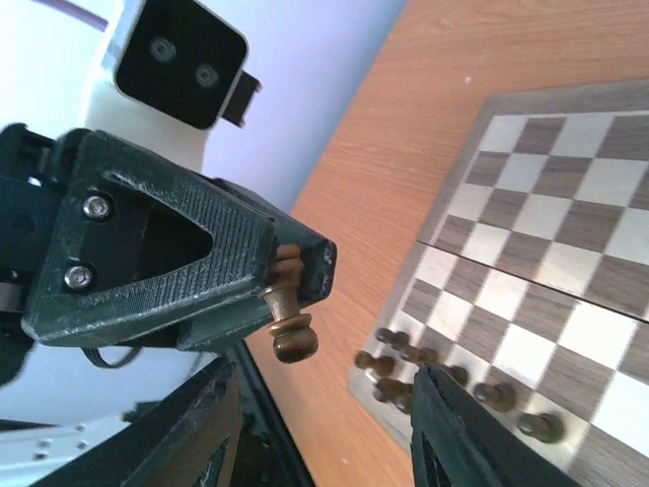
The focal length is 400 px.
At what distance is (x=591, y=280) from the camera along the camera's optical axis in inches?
8.80

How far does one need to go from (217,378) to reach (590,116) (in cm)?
29.4

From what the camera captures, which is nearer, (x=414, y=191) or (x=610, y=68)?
(x=610, y=68)

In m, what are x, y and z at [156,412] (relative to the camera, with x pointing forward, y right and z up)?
(0.063, -0.027, -0.027)

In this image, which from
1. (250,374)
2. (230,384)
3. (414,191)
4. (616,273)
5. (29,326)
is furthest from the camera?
(250,374)

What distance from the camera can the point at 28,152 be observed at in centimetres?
12.6

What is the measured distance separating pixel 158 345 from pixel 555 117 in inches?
11.66

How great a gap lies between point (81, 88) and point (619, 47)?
1.911 ft

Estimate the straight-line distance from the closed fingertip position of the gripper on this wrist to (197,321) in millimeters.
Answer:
63

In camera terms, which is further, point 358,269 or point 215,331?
point 358,269

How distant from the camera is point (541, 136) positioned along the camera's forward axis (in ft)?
0.943

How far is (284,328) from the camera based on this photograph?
92 mm

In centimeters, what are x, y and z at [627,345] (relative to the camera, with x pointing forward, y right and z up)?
(19.9, 15.4, -5.3)

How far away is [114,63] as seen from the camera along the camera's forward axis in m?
0.134

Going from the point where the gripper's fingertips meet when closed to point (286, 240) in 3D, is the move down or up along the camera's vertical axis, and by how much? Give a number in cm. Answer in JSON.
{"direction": "up", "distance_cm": 3.3}

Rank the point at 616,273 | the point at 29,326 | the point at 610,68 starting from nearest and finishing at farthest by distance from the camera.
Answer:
1. the point at 29,326
2. the point at 616,273
3. the point at 610,68

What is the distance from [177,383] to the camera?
693 millimetres

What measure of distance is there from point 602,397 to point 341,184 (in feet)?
1.275

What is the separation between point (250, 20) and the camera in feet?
1.870

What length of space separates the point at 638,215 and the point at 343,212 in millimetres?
323

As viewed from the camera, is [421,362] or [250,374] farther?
[250,374]

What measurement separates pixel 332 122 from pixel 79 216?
1.931ft

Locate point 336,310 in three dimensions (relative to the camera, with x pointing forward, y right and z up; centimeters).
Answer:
(43.7, 1.3, -7.6)

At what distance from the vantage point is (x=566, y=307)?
0.749 ft

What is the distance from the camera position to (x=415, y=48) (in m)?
0.520

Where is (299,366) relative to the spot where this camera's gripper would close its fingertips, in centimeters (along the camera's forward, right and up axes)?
(35.4, -2.9, -10.9)

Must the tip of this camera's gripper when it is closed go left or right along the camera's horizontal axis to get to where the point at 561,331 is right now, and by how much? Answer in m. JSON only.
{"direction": "right", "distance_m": 0.135}
